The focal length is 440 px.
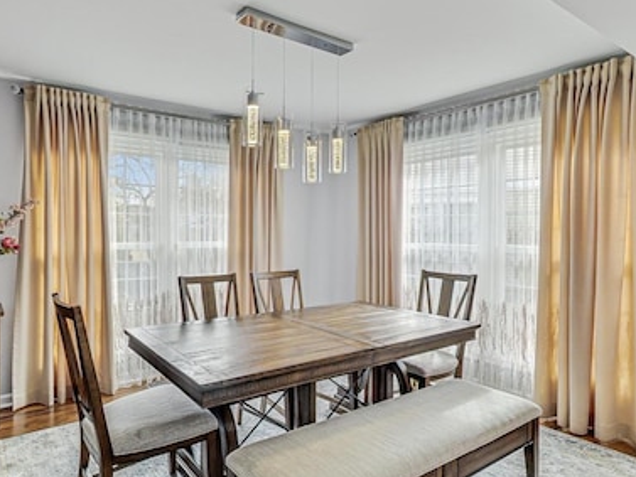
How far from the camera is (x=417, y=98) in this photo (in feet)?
12.4

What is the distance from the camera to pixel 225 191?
161 inches

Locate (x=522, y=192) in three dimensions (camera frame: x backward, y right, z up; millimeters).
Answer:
(-3453, 1446, 324)

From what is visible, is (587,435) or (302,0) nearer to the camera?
(302,0)

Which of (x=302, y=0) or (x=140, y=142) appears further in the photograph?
(x=140, y=142)

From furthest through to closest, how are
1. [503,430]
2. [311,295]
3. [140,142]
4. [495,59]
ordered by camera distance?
[311,295], [140,142], [495,59], [503,430]

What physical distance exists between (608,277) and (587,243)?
9.2 inches

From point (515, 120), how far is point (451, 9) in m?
1.48

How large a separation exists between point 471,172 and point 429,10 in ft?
5.69

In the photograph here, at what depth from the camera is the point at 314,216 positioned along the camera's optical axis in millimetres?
4927

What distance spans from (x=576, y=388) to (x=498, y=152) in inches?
67.5

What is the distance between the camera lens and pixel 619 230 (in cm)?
291

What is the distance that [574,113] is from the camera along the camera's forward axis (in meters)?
3.12

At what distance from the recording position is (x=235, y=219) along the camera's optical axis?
409 cm

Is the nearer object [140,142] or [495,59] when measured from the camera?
[495,59]

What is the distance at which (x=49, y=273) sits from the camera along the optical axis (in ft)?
10.0

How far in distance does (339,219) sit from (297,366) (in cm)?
313

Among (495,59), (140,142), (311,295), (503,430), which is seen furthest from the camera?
(311,295)

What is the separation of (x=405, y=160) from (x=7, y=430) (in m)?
3.74

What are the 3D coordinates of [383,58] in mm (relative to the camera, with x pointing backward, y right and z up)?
(-2857, 382, 1113)

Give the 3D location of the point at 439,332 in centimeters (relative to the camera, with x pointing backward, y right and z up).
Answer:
(-245, 62, -51)

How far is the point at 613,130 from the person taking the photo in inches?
117

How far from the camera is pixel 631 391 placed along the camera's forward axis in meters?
2.89
